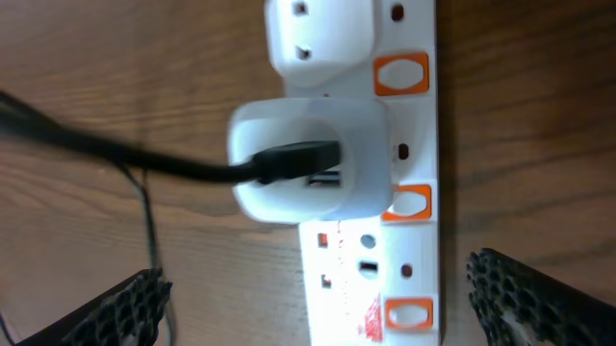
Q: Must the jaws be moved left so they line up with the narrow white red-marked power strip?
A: Nope.
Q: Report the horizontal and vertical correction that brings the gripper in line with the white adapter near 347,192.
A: Right 15 millimeters, up 20 millimeters.
